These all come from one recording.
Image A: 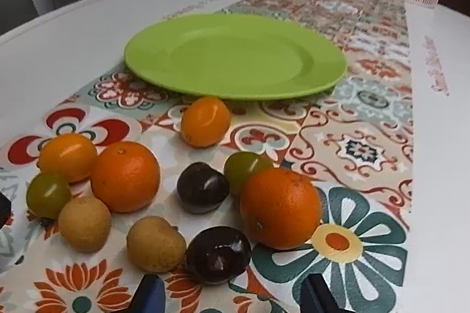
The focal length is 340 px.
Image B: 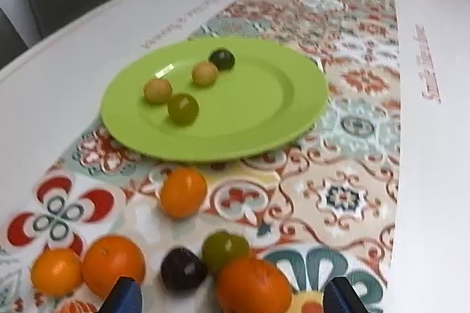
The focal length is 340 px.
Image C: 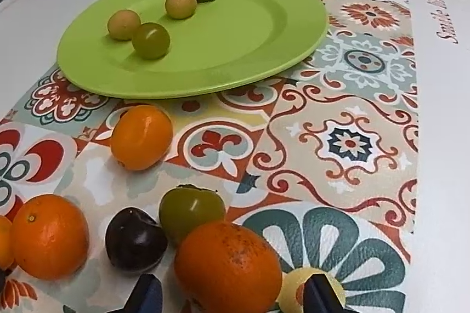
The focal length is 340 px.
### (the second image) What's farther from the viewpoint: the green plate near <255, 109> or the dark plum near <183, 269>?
The green plate is the farther one.

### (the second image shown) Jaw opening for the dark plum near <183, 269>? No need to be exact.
Looks like 3 cm.

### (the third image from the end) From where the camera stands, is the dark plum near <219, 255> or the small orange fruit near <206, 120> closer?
The dark plum, I think.

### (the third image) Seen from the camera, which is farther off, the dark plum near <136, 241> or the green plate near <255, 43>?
Farther: the green plate

